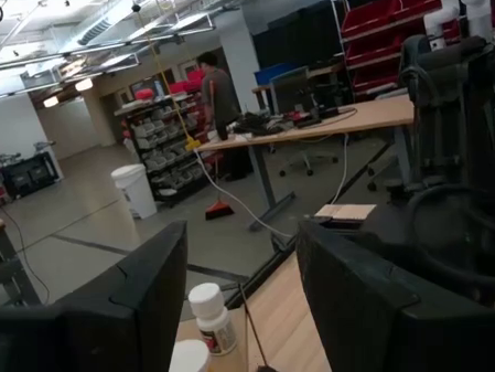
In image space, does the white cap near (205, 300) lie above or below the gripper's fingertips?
In the image, the white cap near (205, 300) is below the gripper's fingertips.

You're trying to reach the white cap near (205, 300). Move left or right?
Should be left.

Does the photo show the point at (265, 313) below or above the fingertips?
In the photo, the point at (265, 313) is below the fingertips.

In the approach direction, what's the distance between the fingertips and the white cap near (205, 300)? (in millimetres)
The white cap near (205, 300): 186 millimetres.

